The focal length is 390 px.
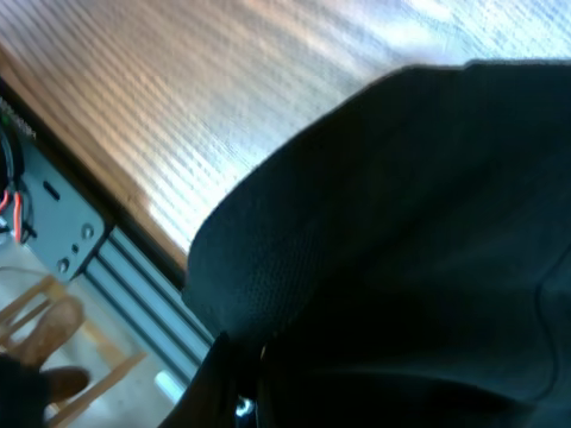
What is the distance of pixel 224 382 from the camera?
6.6cm

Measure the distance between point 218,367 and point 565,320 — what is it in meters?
0.192

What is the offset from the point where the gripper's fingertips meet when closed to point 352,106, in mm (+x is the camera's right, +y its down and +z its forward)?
(42, -87, 96)

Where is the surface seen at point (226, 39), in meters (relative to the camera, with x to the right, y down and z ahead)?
(-0.032, -0.094, 0.205)

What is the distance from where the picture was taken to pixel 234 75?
0.209m

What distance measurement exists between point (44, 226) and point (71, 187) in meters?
0.041

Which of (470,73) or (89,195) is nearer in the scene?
(470,73)

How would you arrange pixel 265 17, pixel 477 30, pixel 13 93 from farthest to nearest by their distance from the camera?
pixel 13 93 > pixel 265 17 > pixel 477 30

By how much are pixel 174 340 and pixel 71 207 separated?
114 millimetres

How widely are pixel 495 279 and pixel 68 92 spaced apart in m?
0.273

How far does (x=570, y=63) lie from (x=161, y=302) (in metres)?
0.251

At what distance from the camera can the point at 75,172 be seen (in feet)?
0.843

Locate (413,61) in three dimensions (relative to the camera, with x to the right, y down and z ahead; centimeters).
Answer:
(5.9, -7.1, 18.6)

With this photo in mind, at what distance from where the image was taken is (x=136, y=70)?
224 mm

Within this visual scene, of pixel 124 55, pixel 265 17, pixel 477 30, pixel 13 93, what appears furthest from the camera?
pixel 13 93

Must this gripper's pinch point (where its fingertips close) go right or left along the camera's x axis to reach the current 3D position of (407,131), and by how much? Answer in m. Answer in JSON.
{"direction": "right", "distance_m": 0.066}

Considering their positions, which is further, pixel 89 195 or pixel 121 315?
pixel 121 315

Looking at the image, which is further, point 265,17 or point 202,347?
point 202,347

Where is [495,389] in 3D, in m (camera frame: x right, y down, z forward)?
(0.103, 0.087, 0.201)

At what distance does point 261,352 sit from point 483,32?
0.170 metres

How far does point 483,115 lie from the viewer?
18.1 cm

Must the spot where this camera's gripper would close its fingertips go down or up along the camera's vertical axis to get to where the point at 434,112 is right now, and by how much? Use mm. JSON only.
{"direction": "up", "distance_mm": 81}

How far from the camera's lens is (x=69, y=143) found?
251mm

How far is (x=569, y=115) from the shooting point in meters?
0.174

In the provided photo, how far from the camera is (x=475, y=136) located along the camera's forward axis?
0.184 metres

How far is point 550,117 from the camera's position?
17.6 cm

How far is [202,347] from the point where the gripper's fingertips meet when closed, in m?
0.176
